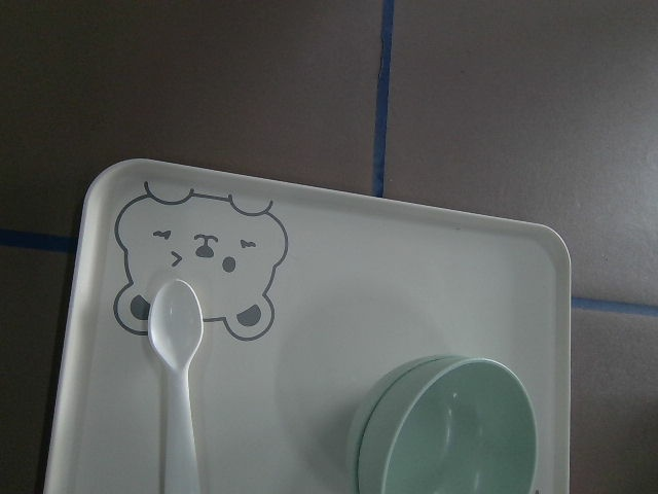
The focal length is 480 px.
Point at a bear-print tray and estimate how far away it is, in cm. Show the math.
Position in the image: (412, 267)
Endpoints: (67, 326), (569, 330)
Size in the image = √((569 − 67)² + (330 − 326)²) = 502 px
True size ≈ 38.9 cm
Depth = focal length × true size / size in the image = 480 × 38.9 / 502 = 37.2 cm
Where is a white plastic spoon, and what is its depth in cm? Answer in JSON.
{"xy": [176, 371], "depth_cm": 29.8}
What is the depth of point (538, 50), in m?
0.443
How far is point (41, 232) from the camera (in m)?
0.290
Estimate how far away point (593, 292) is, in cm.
43.6
